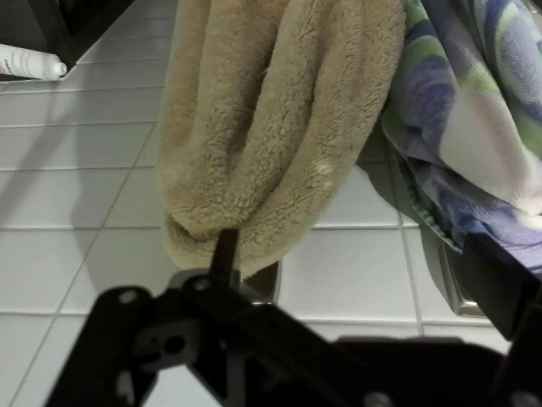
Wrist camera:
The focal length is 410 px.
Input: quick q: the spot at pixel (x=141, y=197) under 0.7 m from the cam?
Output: Yes.
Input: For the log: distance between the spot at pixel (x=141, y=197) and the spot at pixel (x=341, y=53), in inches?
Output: 7.9 in.
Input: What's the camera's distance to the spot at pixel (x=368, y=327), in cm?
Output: 24.3 cm.
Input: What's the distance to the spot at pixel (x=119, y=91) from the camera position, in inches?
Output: 18.8 in.
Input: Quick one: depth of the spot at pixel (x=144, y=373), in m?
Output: 0.110 m.
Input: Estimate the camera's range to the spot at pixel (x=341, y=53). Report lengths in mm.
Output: 235 mm.
